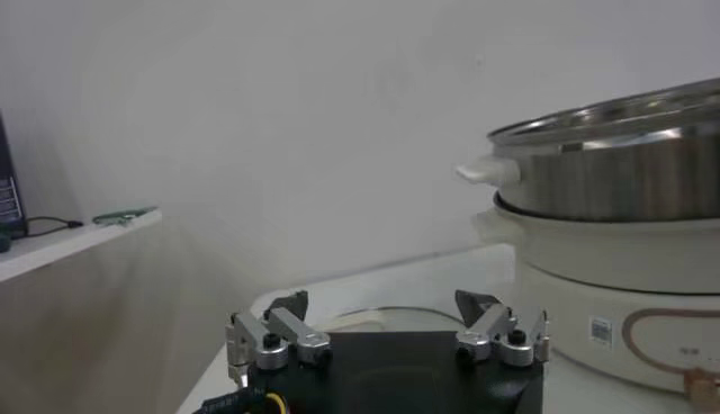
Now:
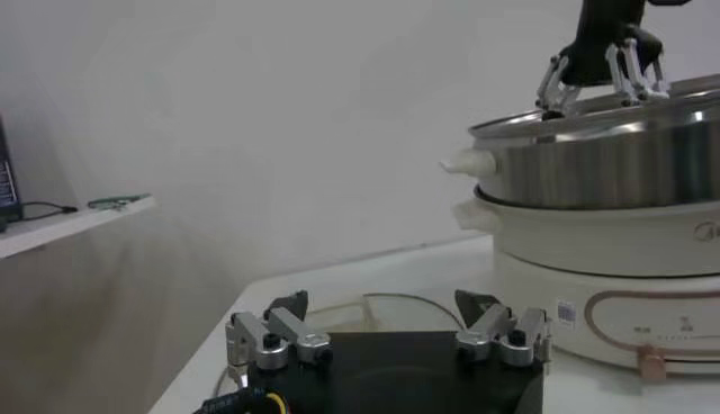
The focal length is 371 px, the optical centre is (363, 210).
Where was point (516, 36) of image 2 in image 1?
[529, 37]
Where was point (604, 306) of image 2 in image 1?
[645, 325]
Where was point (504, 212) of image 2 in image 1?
[530, 223]
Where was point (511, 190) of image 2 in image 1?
[536, 200]
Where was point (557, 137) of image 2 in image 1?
[586, 144]
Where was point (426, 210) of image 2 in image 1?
[439, 218]
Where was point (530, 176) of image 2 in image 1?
[559, 185]
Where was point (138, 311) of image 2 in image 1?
[146, 325]
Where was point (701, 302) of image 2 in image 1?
out of view
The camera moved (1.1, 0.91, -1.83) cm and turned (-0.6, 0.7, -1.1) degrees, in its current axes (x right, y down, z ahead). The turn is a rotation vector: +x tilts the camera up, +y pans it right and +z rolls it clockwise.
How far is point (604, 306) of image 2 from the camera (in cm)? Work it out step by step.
In image 1: (645, 325)
Lens distortion: small
Corrected for the turn = (645, 325) rotated by (0.6, -0.7, 1.1) degrees = (635, 325)
Shift in x = 635 - 604 = 31 px
Pixels from centre = 635 - 363 = 272 px
Depth = (focal length * move right - pixels from centre * move ahead) / shift = (371 * 1.1 - 272 * (-1.83)) / 31 = (408.1 - (-497.76)) / 31 = 905.86 / 31 = 29.2 cm
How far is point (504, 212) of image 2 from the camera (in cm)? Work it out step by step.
In image 1: (530, 223)
Lens distortion: small
Corrected for the turn = (530, 223) rotated by (0.6, -0.7, 1.1) degrees = (524, 222)
Shift in x = 524 - 504 = 20 px
Pixels from centre = 524 - 363 = 161 px
Depth = (focal length * move right - pixels from centre * move ahead) / shift = (371 * 1.1 - 161 * (-1.83)) / 20 = (408.1 - (-294.63)) / 20 = 702.73 / 20 = 35.1 cm
